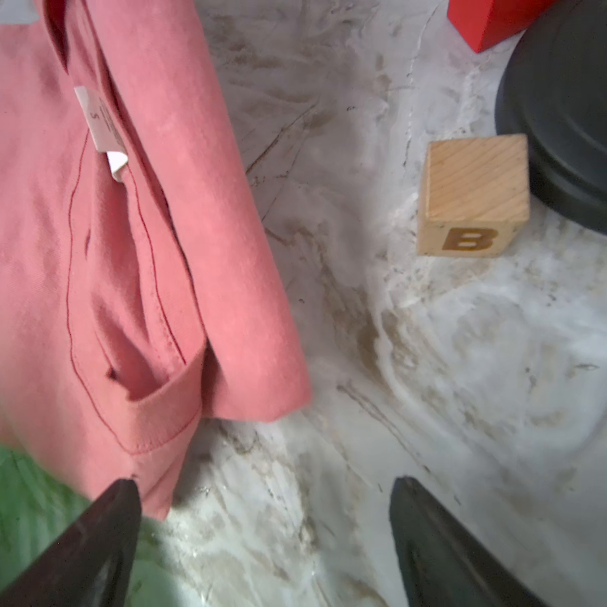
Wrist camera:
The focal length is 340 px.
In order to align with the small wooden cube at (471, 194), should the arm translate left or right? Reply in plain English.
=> Compared with the jaws, the small wooden cube at (471, 194) is off to the right.
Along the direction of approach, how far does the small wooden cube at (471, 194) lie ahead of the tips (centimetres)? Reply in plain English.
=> Ignoring sideways offset, the small wooden cube at (471, 194) is ahead of the fingertips along the gripper's pointing direction by 5.3 centimetres.
